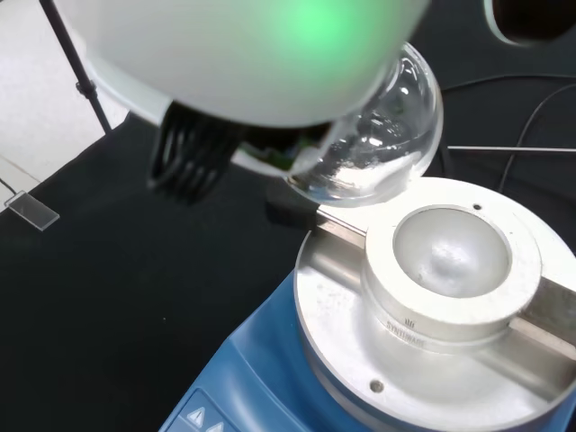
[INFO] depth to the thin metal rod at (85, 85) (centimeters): 103
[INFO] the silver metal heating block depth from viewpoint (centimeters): 23
